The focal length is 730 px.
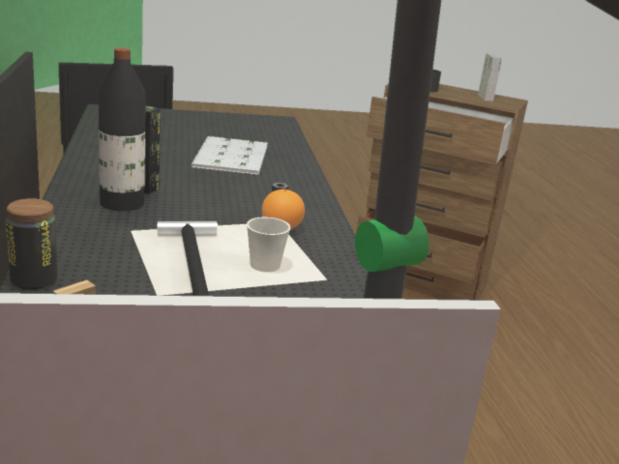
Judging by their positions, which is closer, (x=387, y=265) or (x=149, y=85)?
(x=387, y=265)

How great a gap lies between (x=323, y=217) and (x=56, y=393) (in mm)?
831

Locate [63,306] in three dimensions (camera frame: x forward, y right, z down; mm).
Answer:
(743, -252, 77)

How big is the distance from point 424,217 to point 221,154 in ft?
4.358

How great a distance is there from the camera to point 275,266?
49.92 inches

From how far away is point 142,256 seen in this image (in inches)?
50.12

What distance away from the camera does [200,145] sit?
1.896m

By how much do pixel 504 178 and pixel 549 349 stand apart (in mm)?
686

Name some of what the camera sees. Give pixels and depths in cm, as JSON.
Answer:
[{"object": "jar", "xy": [31, 244], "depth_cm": 109.5}, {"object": "cup", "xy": [267, 245], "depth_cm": 123.7}, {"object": "hammer", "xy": [191, 247], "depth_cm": 126.7}, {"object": "bottle", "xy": [122, 136], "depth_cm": 138.6}]

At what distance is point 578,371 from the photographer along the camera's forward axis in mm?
2680

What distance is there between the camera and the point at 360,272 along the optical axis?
1.307m

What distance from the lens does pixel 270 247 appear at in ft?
4.072

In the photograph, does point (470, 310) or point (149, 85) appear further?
point (149, 85)

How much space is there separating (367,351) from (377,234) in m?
0.157

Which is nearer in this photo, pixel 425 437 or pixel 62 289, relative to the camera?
pixel 425 437

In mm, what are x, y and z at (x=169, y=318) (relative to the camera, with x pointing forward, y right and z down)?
(767, -148, 91)

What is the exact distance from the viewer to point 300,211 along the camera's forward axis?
1.412 meters

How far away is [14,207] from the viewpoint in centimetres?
109.7
